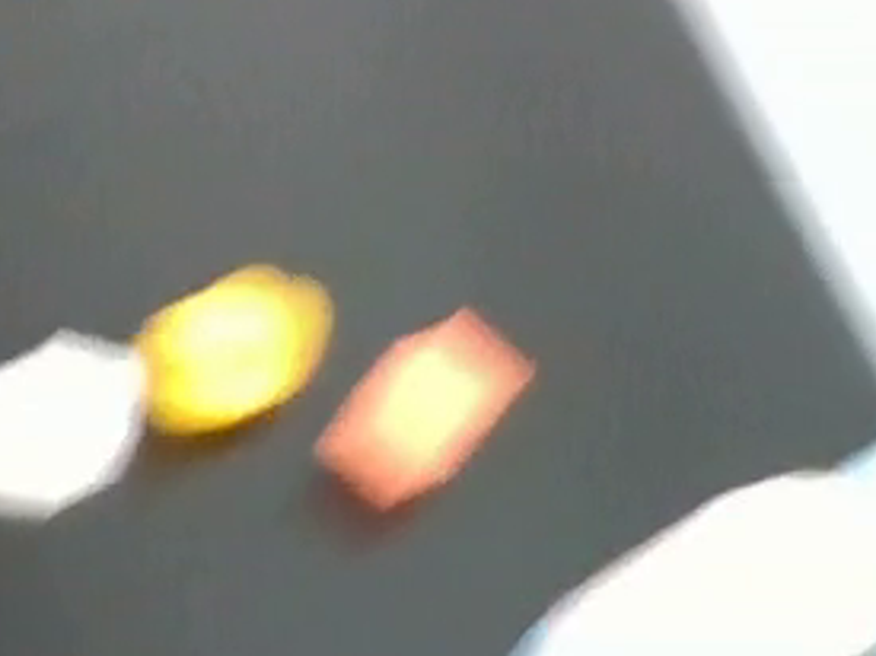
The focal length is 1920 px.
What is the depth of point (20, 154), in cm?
68.2
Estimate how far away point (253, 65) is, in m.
0.747
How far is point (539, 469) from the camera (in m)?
0.717
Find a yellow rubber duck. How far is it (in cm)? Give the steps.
Position in the image: (237, 345)
Edge pixels: (204, 290), (266, 412)
Size in pixels = √((266 - 204)² + (412 - 290)²) = 137 px
True size ≈ 4.8 cm
Distance = focal length · true size / size in pixels = 1920 · 4.8 / 137 = 67.3 cm
